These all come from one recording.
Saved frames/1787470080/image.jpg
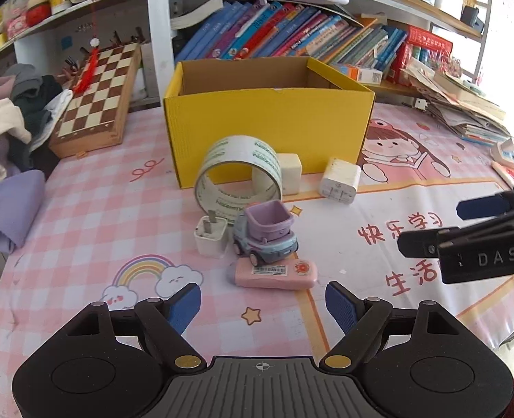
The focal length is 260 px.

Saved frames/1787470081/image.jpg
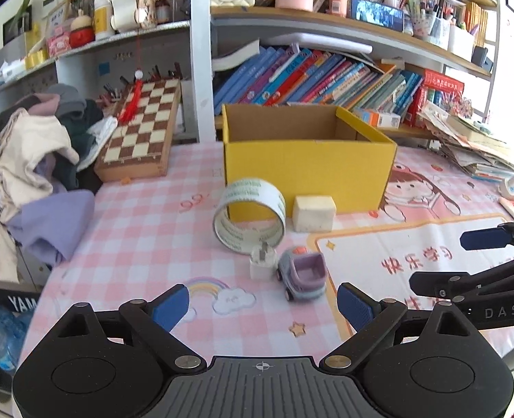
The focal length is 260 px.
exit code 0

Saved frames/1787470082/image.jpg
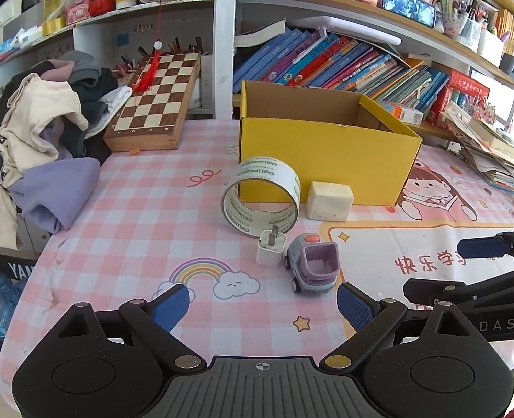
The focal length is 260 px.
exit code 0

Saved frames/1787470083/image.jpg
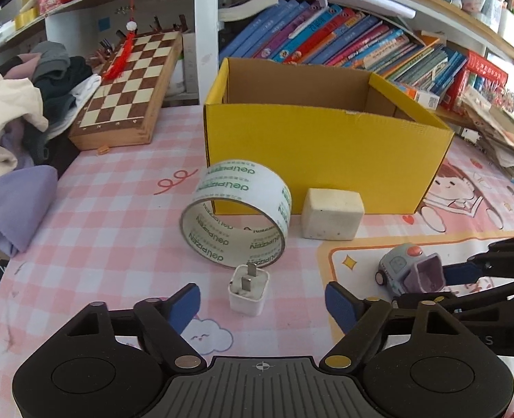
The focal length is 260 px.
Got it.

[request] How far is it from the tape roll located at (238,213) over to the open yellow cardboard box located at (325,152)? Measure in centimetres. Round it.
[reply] Estimated: 11 centimetres.
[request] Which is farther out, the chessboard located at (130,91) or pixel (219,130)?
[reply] Looks like the chessboard located at (130,91).
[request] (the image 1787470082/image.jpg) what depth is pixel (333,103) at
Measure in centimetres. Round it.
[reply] I'd say 46 centimetres.
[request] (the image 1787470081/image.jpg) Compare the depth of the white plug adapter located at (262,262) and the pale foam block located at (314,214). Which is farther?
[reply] The pale foam block is further.
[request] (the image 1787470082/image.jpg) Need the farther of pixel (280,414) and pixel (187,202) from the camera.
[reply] Farther: pixel (187,202)
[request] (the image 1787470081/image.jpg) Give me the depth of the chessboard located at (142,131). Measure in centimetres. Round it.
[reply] 47 centimetres.
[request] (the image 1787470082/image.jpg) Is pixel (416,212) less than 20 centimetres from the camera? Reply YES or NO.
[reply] NO
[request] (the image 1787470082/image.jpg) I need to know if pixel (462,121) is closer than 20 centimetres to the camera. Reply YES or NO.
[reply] NO
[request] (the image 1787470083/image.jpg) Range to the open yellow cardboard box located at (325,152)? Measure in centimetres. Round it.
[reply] 21 centimetres.
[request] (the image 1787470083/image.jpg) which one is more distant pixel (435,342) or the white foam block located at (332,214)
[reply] It's the white foam block located at (332,214).
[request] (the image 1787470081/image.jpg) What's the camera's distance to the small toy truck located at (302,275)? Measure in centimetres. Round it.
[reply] I'd say 25 centimetres.
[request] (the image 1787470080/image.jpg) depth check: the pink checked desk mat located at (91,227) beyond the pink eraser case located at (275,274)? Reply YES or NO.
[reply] YES
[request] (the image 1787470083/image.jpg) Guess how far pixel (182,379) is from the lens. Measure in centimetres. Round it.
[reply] About 5 centimetres.
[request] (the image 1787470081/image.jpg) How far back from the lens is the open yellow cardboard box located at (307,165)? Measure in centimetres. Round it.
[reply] It's roughly 32 centimetres from the lens.
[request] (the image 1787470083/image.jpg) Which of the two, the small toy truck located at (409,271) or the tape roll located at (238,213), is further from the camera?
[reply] The tape roll is deeper.
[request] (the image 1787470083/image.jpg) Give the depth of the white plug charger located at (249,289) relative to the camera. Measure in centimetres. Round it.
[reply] Estimated at 17 centimetres.
